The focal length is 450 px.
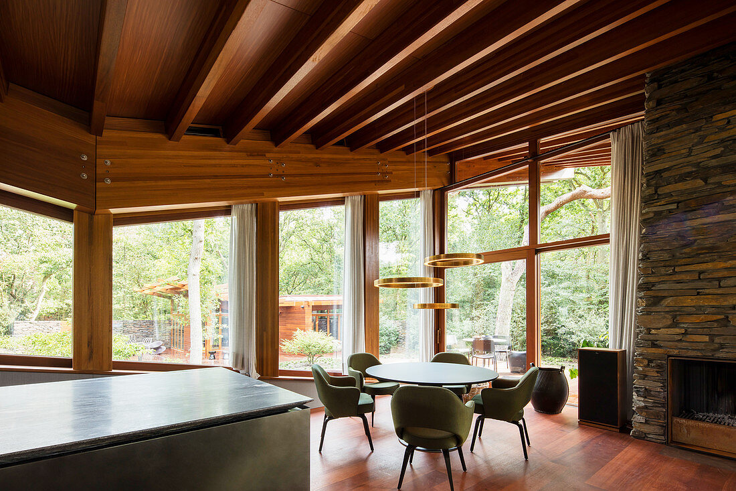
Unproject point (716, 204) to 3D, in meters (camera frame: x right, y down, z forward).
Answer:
(3.41, -0.40, 4.37)

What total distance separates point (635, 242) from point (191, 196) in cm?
537

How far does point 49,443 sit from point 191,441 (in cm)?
44

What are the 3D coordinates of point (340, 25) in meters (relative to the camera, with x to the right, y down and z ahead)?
(-0.20, -1.64, 3.32)

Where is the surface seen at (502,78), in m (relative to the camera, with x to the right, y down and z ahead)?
(1.31, -1.63, 4.35)

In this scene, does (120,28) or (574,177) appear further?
(574,177)

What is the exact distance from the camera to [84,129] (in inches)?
198

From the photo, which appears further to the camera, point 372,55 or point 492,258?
point 492,258

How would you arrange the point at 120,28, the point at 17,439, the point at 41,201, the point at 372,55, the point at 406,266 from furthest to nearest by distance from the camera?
the point at 406,266, the point at 41,201, the point at 372,55, the point at 120,28, the point at 17,439

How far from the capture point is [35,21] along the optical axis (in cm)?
349

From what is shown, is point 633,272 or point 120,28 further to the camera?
point 633,272

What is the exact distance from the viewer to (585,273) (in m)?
5.91

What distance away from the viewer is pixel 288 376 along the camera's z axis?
20.7 feet

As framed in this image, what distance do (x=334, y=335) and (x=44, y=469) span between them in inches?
210

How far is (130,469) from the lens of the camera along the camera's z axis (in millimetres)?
1551

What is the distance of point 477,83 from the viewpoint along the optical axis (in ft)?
15.1

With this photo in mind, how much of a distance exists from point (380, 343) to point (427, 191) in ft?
8.44

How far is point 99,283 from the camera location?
529 cm

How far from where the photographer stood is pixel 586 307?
19.3 ft

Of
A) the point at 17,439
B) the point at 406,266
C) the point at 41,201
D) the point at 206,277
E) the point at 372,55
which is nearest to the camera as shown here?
the point at 17,439

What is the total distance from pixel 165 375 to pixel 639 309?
471 cm

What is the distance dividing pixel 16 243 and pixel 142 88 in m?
2.33

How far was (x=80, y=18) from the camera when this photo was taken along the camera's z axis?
3451 mm
